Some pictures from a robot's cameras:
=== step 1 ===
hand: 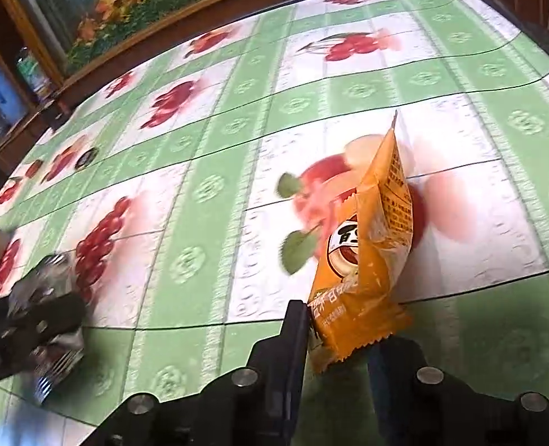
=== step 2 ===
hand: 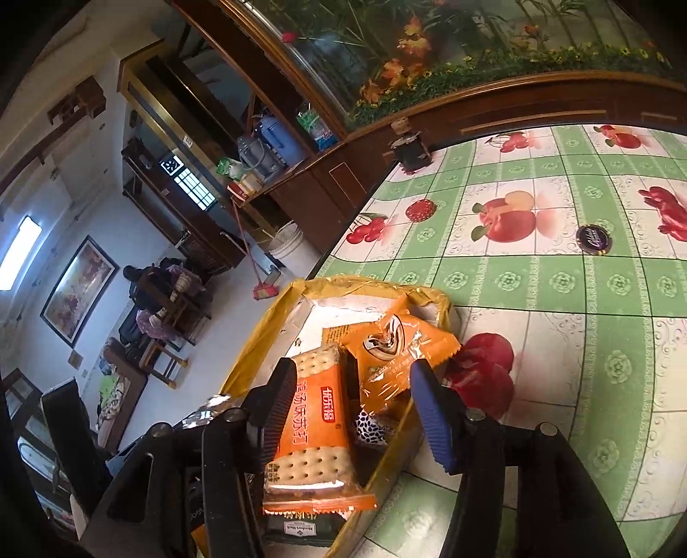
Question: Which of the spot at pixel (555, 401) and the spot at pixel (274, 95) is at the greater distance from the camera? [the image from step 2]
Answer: Between the spot at pixel (555, 401) and the spot at pixel (274, 95), the object deeper in the scene is the spot at pixel (274, 95).

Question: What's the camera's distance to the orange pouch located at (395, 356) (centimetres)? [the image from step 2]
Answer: The range from the camera to the orange pouch located at (395, 356) is 15.7 cm.

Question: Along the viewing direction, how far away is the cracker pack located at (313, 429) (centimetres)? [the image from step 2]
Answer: The distance between the lens and the cracker pack located at (313, 429) is 13.9 cm.

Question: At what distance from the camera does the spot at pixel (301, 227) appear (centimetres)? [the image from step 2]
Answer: From the lens, the spot at pixel (301, 227) is about 166.9 cm away.

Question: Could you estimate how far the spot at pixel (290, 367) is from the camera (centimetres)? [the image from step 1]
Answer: The range from the camera to the spot at pixel (290, 367) is 8.4 cm.

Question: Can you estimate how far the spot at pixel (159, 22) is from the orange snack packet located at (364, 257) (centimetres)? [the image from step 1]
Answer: Between the orange snack packet located at (364, 257) and the spot at pixel (159, 22), the distance is 128.8 cm.

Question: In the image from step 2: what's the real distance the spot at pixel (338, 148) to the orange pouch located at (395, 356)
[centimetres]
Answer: The Euclidean distance from the spot at pixel (338, 148) to the orange pouch located at (395, 356) measures 127.9 cm.

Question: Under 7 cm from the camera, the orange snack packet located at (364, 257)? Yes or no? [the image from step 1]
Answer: No.

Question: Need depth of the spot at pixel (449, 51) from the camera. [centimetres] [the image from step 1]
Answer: The image puts the spot at pixel (449, 51) at a depth of 22.6 cm.

